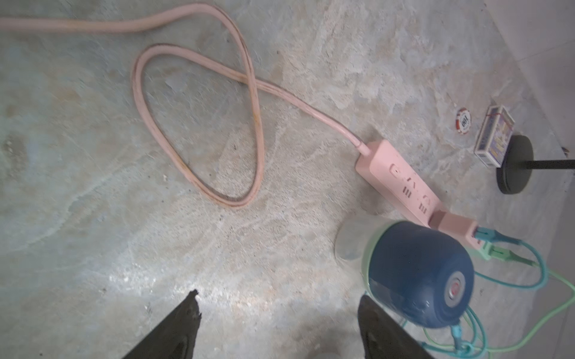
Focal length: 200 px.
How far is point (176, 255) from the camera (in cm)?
18.8
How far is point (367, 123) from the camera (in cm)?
26.3
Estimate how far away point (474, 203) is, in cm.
39.2
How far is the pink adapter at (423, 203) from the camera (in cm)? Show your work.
True size ≈ 18.8 cm
Edge pixels: (366, 151), (473, 249)
Size in the image = √((473 − 366)² + (249 − 151)²) = 145 px
Depth = focal length × true size / size in the image = 200 × 18.8 / 145 = 25.9 cm
